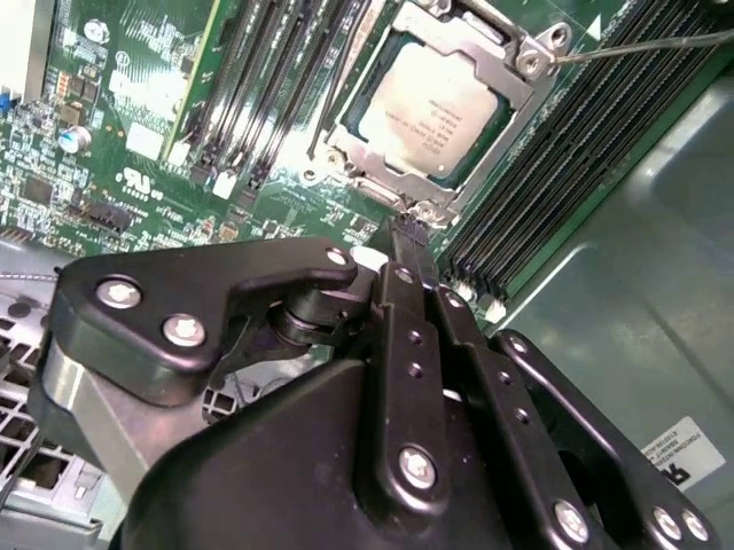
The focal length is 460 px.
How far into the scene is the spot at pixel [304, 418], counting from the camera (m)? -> Around 0.070 m.
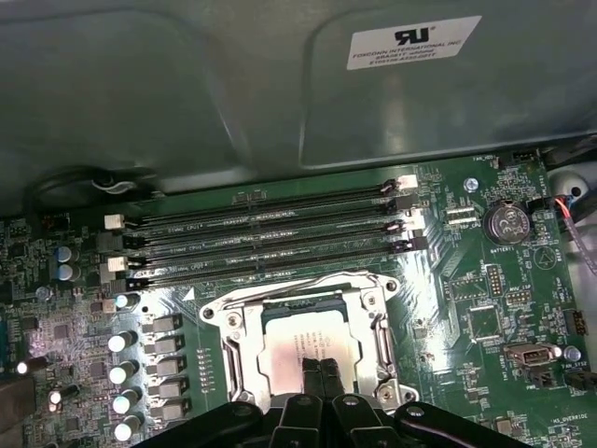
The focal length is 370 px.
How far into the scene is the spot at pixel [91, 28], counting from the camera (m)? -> Around 0.075 m.
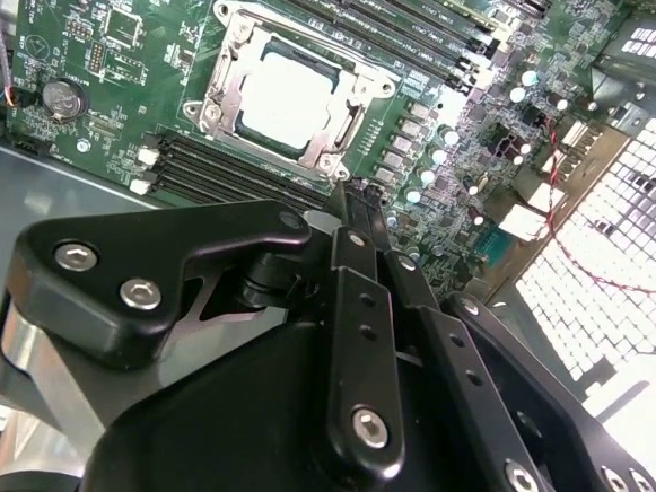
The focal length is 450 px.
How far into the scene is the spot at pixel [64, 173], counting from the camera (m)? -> Around 0.261 m.
